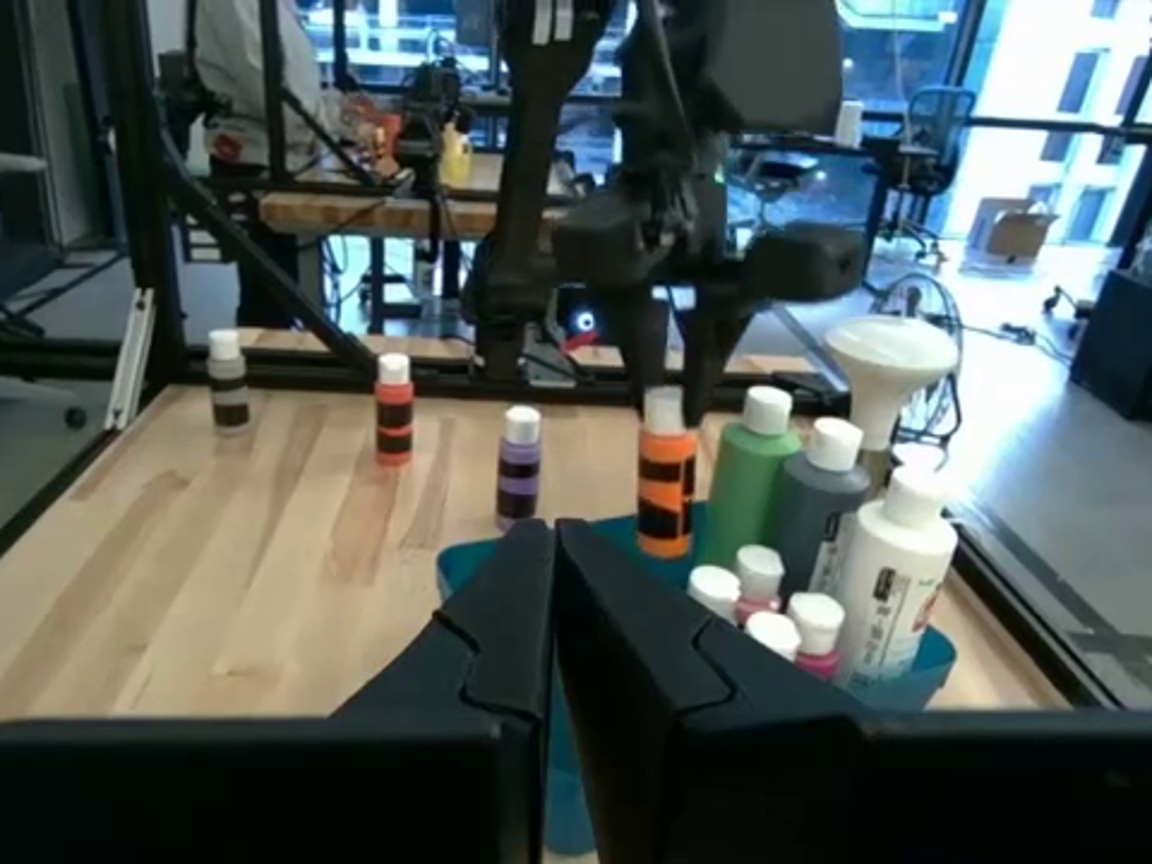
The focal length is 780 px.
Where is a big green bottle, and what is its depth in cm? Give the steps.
Location: (762, 442)
Endpoints: (717, 468), (773, 489)
Apparent span = sqrt((773 - 717)**2 + (489 - 468)**2) = 60 px
True span ~ 3.6 cm
Depth = focal length * true span / apparent span = 780 * 3.6 / 60 = 46.8 cm
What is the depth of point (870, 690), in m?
0.406
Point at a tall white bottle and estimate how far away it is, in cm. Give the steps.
Location: (906, 536)
Endpoints: (866, 681), (922, 468)
Apparent span = sqrt((922 - 866)**2 + (681 - 468)**2) = 220 px
True span ~ 11.6 cm
Depth = focal length * true span / apparent span = 780 * 11.6 / 220 = 41.1 cm
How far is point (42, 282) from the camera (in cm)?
346.0
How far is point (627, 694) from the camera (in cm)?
7.2
